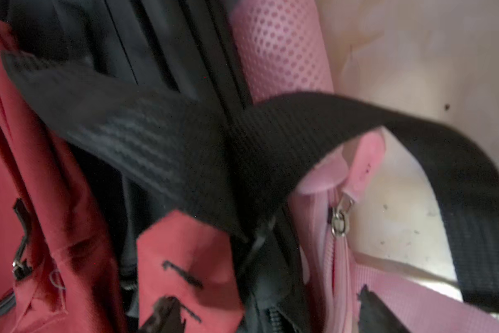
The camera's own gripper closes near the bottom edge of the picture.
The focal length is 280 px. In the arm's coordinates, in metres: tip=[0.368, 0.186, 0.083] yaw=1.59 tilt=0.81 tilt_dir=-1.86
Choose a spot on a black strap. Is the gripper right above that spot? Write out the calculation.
Black strap: pixel (490, 242)
Going straight down, the gripper lands at: (377, 236)
Offset right in the picture ≈ 0.044 m
Offset up in the picture ≈ 0.015 m (measured parallel to the ground, though from here the point appears below the landing spot)
Picture right, in the arm's axes = (cos(yaw), sin(yaw)) = (cos(1.59), sin(1.59)) = (-0.019, 1.000)
Picture up, in the arm's axes = (-sin(yaw), cos(yaw)) = (-1.000, -0.019)
Move = offset right × picture right + offset up × picture up = 0.044 × (-0.019, 1.000) + 0.015 × (-1.000, -0.019) = (-0.016, 0.044) m
Goal = tip + move = (0.368, 0.186) + (-0.016, 0.044) = (0.352, 0.230) m
Distance to move = √((-0.016)² + 0.044²) = 0.047 m
Lined up (within 0.02 m)? 0.047 ≥ 0.02, so no
